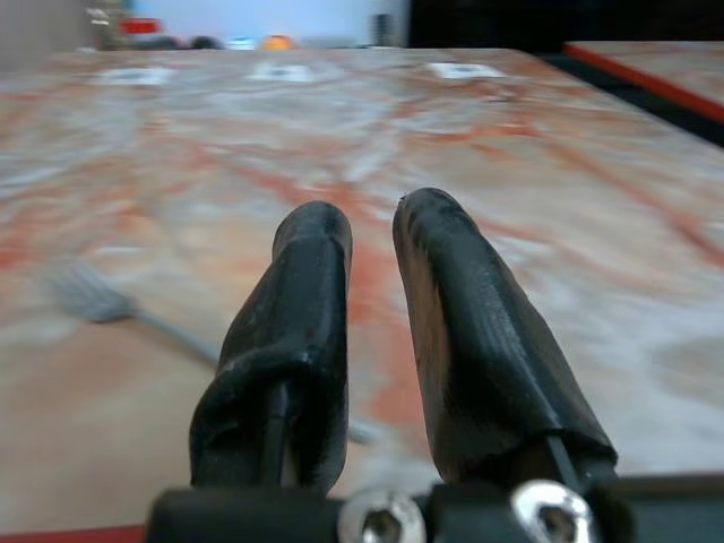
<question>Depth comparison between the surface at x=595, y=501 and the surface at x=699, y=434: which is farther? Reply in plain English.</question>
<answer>Between the surface at x=595, y=501 and the surface at x=699, y=434, the one lying at greater depth is the surface at x=699, y=434.</answer>
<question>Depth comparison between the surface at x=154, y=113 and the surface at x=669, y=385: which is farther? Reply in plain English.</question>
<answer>Between the surface at x=154, y=113 and the surface at x=669, y=385, the one lying at greater depth is the surface at x=154, y=113.</answer>
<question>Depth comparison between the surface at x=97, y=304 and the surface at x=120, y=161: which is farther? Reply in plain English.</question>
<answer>Between the surface at x=97, y=304 and the surface at x=120, y=161, the one lying at greater depth is the surface at x=120, y=161.</answer>
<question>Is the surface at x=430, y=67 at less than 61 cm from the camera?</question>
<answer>No.</answer>
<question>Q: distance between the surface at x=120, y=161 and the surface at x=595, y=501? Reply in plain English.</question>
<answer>The distance separating the surface at x=120, y=161 and the surface at x=595, y=501 is roughly 45.4 cm.</answer>
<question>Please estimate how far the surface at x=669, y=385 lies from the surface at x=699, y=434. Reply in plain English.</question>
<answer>The distance from the surface at x=669, y=385 to the surface at x=699, y=434 is 2.6 cm.</answer>
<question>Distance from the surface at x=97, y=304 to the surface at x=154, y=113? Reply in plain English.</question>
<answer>The surface at x=97, y=304 lies at a distance from the surface at x=154, y=113 of about 38.4 cm.</answer>
